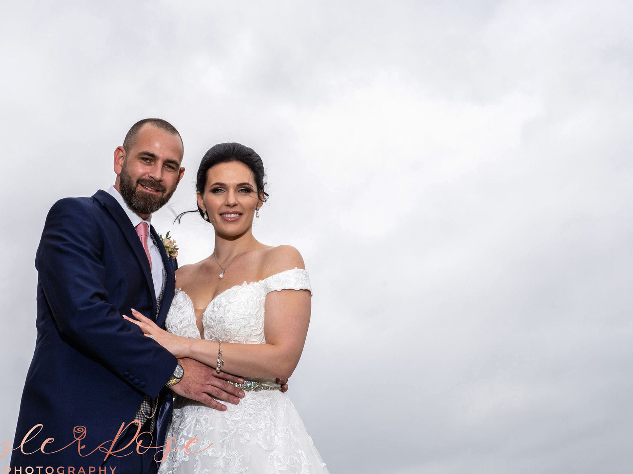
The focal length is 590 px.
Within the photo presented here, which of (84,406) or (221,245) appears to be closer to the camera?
(84,406)

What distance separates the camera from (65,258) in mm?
3769

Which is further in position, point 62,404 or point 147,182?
point 147,182

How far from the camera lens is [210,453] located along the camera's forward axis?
4.08m

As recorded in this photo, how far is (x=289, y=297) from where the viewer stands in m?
4.37

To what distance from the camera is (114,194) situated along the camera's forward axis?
456 cm

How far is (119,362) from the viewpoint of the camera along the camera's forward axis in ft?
11.9

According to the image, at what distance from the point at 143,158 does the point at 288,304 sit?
166cm

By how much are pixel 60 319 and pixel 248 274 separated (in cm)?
151

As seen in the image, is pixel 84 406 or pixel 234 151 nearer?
pixel 84 406

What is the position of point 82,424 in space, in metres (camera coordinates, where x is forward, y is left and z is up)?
(3.61, 1.47, -1.18)

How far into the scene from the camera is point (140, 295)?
4167 millimetres

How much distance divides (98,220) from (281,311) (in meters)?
1.46

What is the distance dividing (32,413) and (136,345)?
82 cm

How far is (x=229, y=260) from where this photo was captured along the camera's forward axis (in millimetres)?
5021

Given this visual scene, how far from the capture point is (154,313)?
4265 millimetres

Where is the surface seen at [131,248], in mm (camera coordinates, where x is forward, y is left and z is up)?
(4190, 1345, -82)

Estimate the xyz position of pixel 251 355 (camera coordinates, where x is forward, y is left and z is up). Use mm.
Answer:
(4109, 460, -836)

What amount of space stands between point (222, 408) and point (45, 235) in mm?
1741

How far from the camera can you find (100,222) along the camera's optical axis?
4.06 m

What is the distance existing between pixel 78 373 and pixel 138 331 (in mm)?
469
